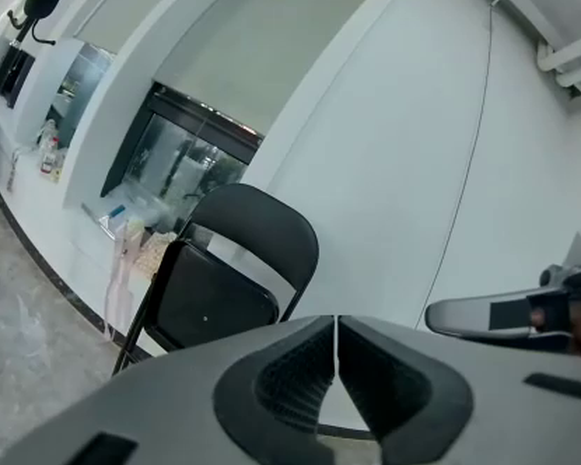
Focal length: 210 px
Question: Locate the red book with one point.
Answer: Red book not found

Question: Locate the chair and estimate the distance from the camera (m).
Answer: <223, 283>, 0.648 m

